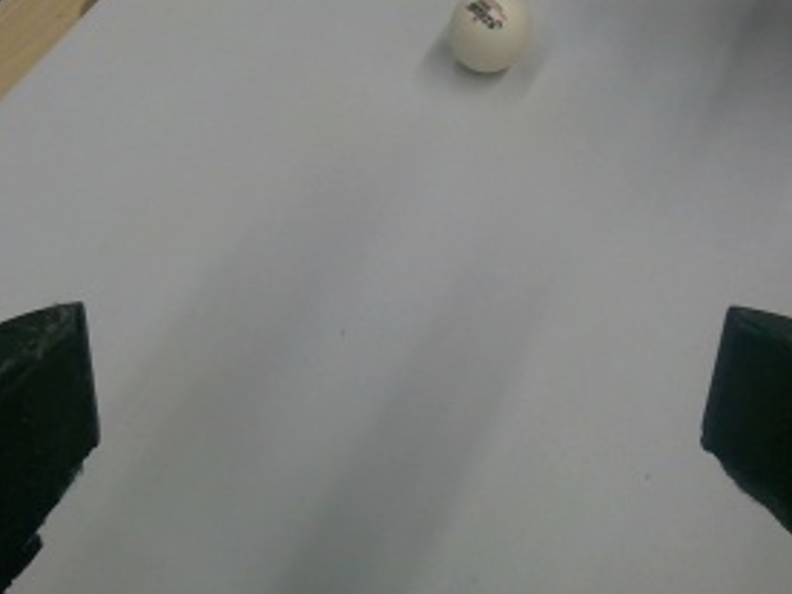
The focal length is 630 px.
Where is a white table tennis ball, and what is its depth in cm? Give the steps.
Position in the image: (489, 21)
Edges: (449, 31), (529, 31)
Apparent span = 529 - 449 = 80 px
Actual span ~ 3.8 cm
Distance from the camera = focal length * actual span / apparent span = 630 * 3.8 / 80 = 29.9 cm
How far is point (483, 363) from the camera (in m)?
0.254
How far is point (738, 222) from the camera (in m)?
0.270
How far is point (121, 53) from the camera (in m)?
0.362
